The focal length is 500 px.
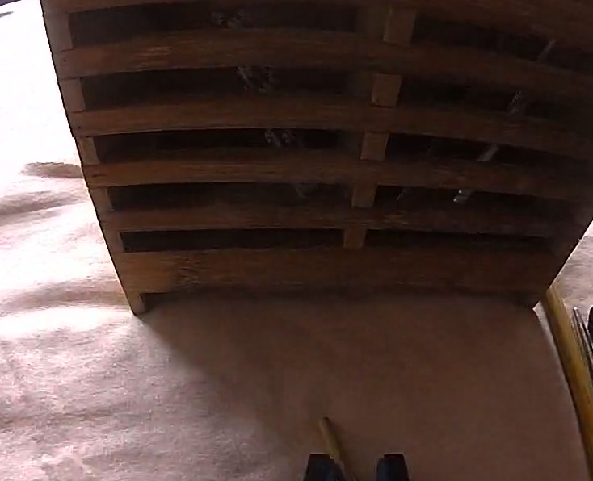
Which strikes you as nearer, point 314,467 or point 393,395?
point 314,467

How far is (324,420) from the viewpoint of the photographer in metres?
0.127

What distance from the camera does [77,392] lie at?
12.9 centimetres

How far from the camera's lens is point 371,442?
4.86 inches

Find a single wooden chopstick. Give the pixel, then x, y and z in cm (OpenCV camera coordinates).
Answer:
(335, 450), at (1.0, 5.4, 12.1)

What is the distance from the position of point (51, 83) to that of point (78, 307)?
0.174 metres

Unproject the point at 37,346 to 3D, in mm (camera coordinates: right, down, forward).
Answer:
(-81, 29, 138)

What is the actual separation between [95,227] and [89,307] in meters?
0.037

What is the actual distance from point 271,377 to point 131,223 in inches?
2.26

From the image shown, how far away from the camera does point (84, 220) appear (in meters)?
0.176

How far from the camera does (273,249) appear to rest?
13.8cm

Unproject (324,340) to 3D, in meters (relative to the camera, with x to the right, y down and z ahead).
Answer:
(0.008, 0.030, 0.146)

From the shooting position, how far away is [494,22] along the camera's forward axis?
91 mm

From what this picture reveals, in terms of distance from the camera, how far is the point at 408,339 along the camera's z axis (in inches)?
5.82

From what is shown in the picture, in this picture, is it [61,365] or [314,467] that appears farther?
[61,365]

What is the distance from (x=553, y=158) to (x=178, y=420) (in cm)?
12.3

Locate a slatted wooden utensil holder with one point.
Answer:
[342,136]

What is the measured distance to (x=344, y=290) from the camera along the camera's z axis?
16.0cm

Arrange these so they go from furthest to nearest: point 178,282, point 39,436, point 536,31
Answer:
point 178,282
point 39,436
point 536,31
